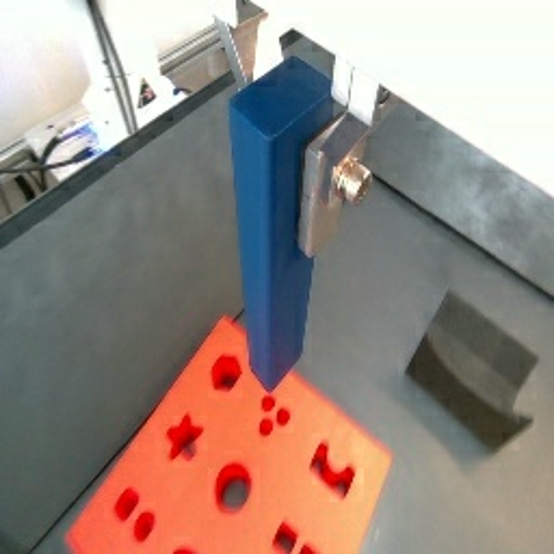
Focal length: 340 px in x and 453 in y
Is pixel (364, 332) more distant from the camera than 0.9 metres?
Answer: No.
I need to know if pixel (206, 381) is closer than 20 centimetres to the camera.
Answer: No.
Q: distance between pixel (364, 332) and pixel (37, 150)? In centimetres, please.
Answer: 65.0 centimetres.
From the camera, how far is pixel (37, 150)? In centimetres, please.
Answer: 64.5 centimetres.
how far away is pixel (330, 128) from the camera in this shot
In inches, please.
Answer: 4.4 inches.
